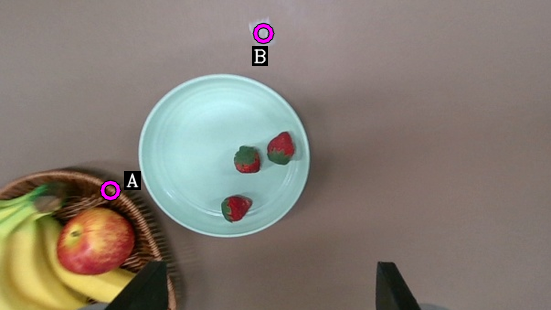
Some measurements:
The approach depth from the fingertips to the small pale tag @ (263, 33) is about 0.259m.
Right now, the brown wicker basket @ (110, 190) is 0.316m from the gripper tips.
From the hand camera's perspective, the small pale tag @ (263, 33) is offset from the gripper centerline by 0.158m up.
